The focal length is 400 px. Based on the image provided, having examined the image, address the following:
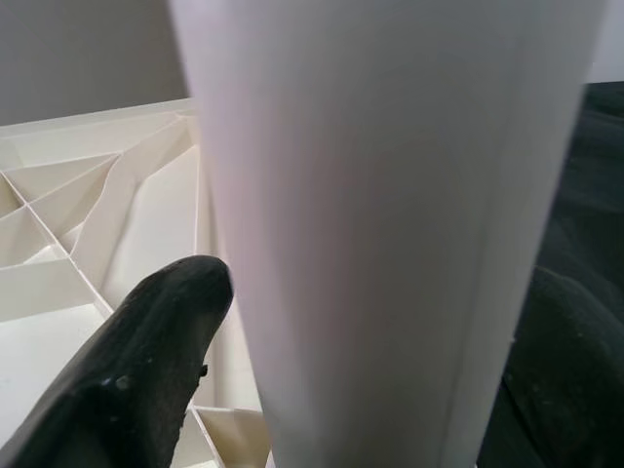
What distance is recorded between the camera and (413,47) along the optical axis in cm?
4.6

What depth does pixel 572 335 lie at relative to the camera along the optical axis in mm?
64

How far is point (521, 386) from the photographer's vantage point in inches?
2.72

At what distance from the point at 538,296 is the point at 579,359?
0.012m

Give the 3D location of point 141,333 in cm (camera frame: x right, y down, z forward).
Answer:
(-2.7, 1.7, 6.3)

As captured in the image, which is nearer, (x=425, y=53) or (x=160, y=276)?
(x=425, y=53)

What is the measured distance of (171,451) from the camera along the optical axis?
6.3 centimetres

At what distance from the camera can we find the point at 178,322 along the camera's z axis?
0.069m

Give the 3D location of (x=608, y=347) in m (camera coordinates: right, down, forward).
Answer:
(0.047, 0.019, 0.060)

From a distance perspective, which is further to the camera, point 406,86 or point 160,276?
point 160,276

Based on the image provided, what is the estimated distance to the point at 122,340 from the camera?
6.1cm

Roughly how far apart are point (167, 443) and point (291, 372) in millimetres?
22

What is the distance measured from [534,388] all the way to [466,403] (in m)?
0.012

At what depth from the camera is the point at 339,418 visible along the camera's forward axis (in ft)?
0.204

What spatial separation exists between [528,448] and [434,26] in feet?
0.240

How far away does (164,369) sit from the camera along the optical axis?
2.46 inches

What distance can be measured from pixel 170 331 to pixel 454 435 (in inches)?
2.07

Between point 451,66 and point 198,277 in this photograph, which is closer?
point 451,66

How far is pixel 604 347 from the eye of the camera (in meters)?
0.060

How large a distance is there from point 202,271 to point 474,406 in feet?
0.189

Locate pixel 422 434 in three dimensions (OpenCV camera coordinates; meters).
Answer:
(0.018, 0.034, 0.063)
